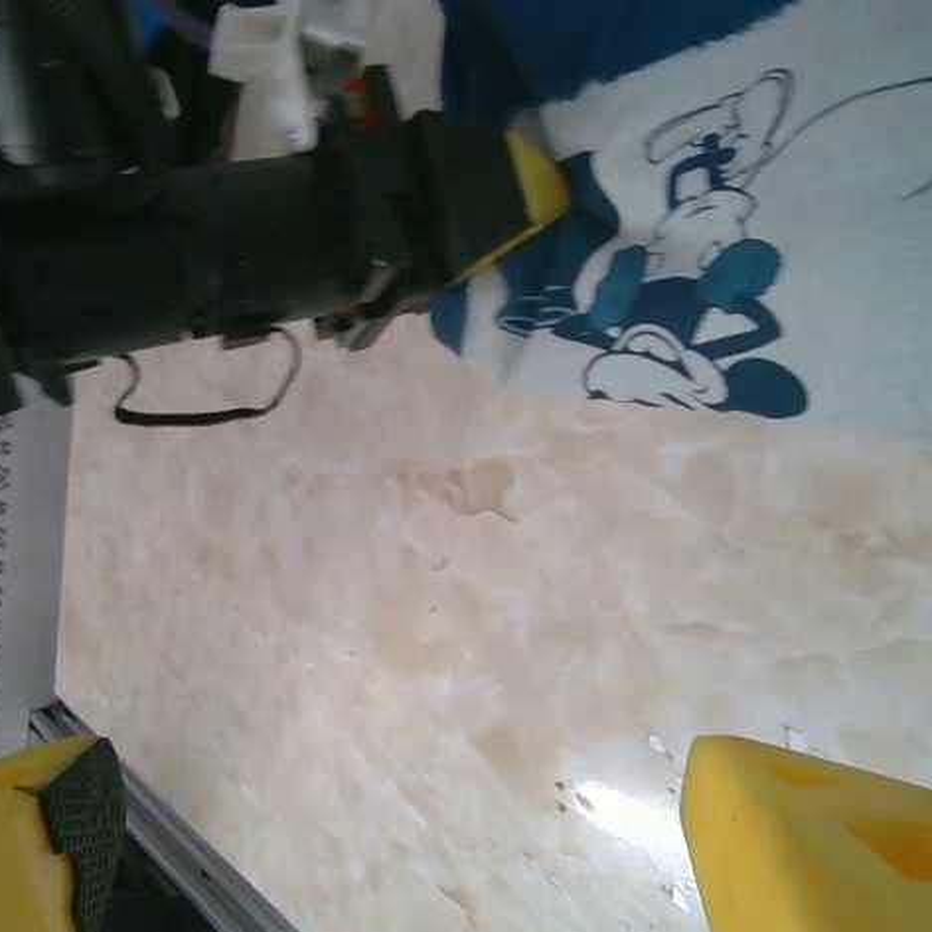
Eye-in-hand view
How far must the end effector travel sideways and vertically to aim directly at the cloth at (x=794, y=237) in centimetres?
=> right: 11.8 / up: 3.8
If we only count the gripper's forward direction, how far is the cloth at (x=794, y=237) from the fingertips in centimetres? Leave out the unit.
=> 16.8
